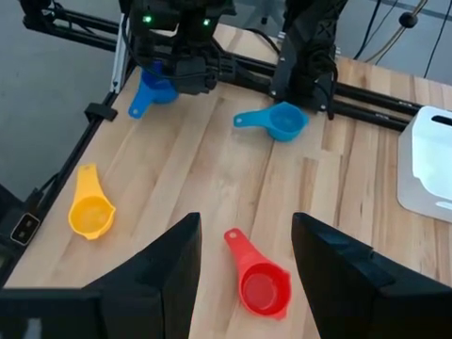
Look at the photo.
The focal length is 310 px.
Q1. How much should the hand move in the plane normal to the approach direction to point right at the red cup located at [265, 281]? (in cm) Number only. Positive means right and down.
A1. [+5.7, +26.9]

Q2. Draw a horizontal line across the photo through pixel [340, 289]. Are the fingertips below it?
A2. no

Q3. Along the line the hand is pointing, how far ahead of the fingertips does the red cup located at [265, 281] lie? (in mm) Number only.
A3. 286

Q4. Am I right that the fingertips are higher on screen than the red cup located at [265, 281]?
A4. yes

